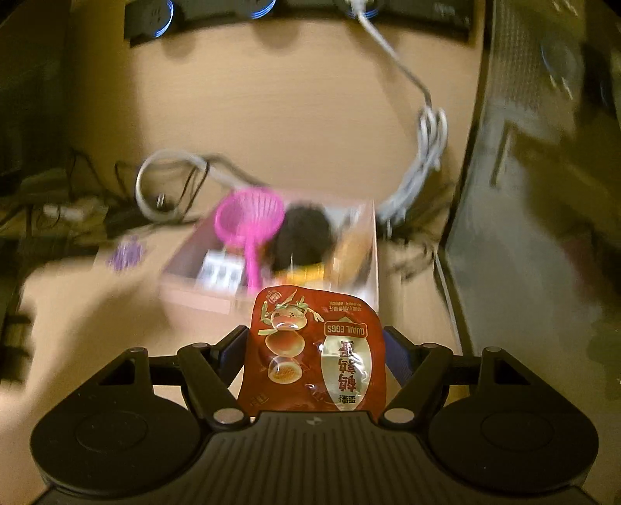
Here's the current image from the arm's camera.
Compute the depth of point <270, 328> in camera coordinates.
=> 131 millimetres
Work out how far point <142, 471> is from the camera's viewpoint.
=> 34 millimetres
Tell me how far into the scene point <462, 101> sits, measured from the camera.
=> 291 millimetres
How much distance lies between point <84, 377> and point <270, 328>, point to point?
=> 231 millimetres
